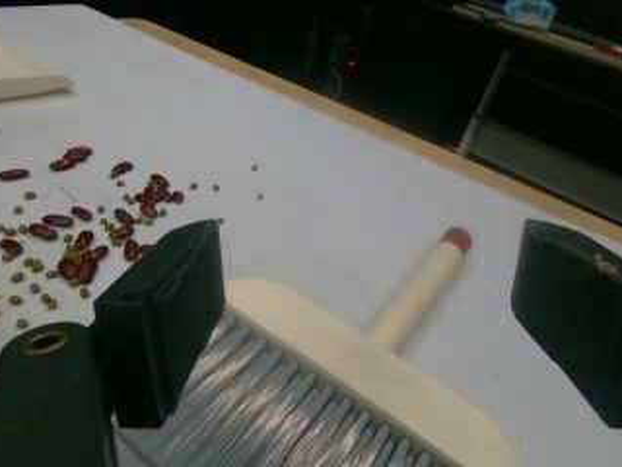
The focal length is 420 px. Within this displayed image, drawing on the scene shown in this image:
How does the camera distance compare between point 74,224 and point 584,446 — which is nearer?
point 584,446

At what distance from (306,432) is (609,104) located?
1627 millimetres

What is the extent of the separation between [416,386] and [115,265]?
0.173 m

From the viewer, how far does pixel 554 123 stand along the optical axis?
1.464 m

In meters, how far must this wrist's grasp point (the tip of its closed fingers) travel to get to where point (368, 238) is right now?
0.204

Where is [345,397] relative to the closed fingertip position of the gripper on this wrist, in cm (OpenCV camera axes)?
(0.0, 6.6, 7.4)

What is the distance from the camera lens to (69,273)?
0.227 metres

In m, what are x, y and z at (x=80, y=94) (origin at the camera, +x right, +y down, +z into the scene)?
(-0.212, -0.128, 0.401)

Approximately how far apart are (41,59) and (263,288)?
39.4cm

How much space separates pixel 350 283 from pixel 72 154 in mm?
220

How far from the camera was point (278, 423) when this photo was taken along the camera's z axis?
0.173 metres

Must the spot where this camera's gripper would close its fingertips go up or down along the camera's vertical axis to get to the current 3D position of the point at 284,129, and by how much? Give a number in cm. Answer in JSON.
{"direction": "up", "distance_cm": 11.2}

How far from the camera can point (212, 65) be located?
0.533 meters

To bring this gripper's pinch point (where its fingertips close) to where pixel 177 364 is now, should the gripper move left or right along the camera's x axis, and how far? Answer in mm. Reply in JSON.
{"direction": "left", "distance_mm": 38}

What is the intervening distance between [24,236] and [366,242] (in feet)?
0.693

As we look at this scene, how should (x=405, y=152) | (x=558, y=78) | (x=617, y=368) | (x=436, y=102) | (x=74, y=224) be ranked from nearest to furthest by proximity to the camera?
1. (x=617, y=368)
2. (x=74, y=224)
3. (x=405, y=152)
4. (x=558, y=78)
5. (x=436, y=102)

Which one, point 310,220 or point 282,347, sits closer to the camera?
point 282,347

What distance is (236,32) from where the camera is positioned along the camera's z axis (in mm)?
1525

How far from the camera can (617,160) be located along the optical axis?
1.404 m

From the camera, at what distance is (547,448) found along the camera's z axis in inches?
8.05

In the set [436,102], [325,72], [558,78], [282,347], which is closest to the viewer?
[282,347]

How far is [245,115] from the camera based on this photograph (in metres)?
0.439

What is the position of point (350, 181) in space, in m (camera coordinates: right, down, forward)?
(0.036, -0.046, 0.375)

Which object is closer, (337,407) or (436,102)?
(337,407)

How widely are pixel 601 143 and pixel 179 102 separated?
4.965 feet

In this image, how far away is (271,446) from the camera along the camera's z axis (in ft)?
0.545

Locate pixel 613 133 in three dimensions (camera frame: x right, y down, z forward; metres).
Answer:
(1.030, -0.342, 1.372)
